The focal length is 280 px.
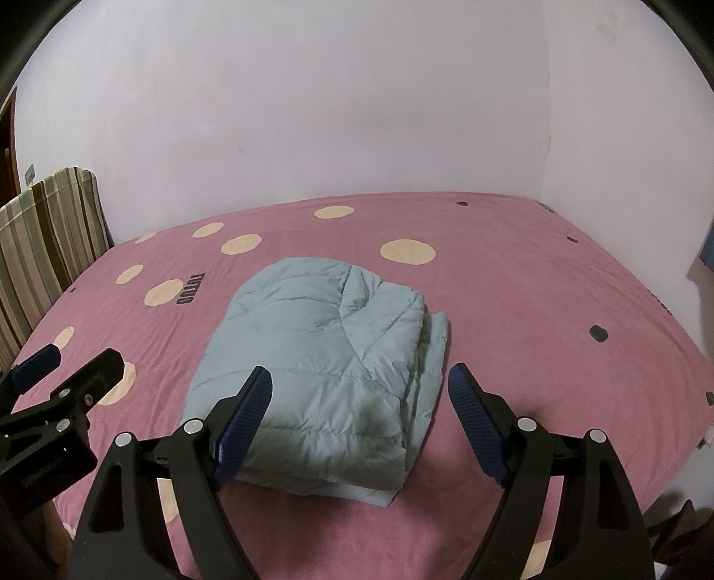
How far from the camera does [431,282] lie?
0.392 m

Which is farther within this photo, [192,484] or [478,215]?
[478,215]

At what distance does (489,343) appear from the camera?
0.291m

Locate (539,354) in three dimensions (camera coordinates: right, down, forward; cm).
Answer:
(21.0, 6.7, 26.6)

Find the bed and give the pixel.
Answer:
[595,401]

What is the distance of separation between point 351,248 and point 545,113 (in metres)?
0.855

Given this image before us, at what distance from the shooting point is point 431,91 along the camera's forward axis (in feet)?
1.947

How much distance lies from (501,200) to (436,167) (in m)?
0.222

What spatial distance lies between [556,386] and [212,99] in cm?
96.7

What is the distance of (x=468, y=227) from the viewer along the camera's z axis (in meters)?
0.545

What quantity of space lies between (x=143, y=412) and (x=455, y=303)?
42.8cm

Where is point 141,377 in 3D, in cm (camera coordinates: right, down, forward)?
(-30.1, 10.9, 26.9)

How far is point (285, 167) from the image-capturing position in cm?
69.8

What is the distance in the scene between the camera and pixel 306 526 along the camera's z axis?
15.1 centimetres

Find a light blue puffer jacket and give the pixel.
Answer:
[321,370]

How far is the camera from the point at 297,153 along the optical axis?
0.679 metres

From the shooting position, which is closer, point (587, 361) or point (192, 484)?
point (192, 484)

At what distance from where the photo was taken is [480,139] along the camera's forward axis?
0.685 m

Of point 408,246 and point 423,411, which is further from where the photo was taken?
point 408,246
